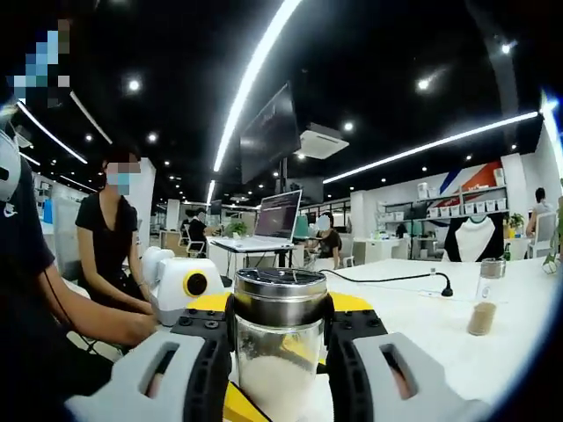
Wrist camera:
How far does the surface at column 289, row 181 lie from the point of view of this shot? 2.17 m
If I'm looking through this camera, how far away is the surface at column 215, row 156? 4.33 m
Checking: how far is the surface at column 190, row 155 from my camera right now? 4.23 m
